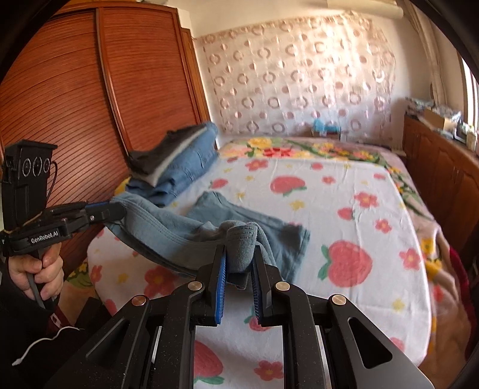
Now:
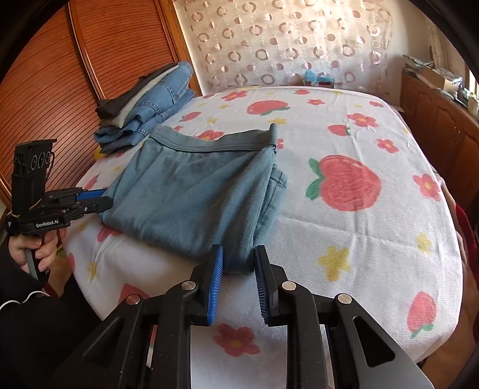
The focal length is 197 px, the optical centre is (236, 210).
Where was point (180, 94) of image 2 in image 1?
[208, 157]
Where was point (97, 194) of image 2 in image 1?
moved
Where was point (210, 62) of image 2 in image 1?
[224, 107]
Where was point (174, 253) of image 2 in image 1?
hidden
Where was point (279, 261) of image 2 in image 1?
hidden
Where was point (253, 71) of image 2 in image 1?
[264, 119]
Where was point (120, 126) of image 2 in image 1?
[154, 185]
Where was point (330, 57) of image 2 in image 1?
[338, 106]
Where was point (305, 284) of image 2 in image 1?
hidden
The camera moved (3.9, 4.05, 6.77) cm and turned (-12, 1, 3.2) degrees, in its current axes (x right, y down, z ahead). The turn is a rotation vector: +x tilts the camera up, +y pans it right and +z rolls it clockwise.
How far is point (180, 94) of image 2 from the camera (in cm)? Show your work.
In image 1: (208, 157)
Lens distortion: too large to triangulate
Estimated depth ≈ 38.6 cm
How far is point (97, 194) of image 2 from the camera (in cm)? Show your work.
In image 1: it moved, so can't triangulate
Estimated depth ≈ 21.8 cm
